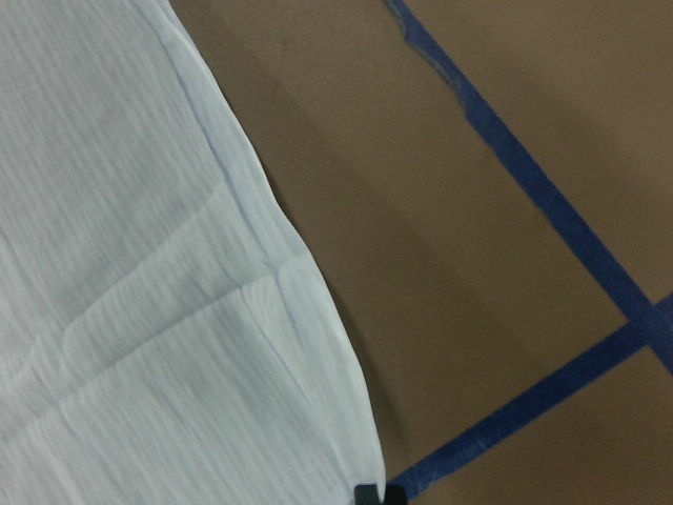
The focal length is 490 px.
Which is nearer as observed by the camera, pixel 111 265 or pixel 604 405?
pixel 604 405

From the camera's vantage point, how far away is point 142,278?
0.215m

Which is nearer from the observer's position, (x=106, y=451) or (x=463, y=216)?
(x=463, y=216)

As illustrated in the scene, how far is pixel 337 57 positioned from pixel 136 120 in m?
0.095

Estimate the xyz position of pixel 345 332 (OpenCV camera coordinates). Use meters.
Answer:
(0.003, 0.033, 0.195)

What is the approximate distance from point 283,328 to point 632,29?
0.573 ft

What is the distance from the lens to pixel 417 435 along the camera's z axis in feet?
0.618

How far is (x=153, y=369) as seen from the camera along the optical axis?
212mm

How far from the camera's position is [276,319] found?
0.659 feet

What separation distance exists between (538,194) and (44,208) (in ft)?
0.717

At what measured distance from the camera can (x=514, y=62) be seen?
0.187m

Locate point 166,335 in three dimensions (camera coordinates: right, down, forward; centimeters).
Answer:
(-7.5, 3.7, 21.2)

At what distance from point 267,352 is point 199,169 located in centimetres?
8.4

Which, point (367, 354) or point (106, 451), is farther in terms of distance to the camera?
point (106, 451)

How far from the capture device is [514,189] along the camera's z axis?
0.607 ft

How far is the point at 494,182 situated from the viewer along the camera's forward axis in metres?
0.187

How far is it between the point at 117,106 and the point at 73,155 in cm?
3.1

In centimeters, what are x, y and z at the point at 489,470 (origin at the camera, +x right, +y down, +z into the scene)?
(5.7, 8.3, 18.3)

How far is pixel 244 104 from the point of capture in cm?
21.0

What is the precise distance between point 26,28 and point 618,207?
0.277 m

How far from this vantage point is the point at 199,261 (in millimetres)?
210
